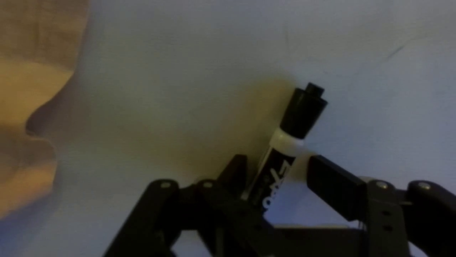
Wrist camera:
Q: camera to the marker @ (307, 104) distance pls
I need it in metres.
A: 0.136
Q: Determine the physical width of the marker @ (307, 104). I need it in metres.
A: 0.018
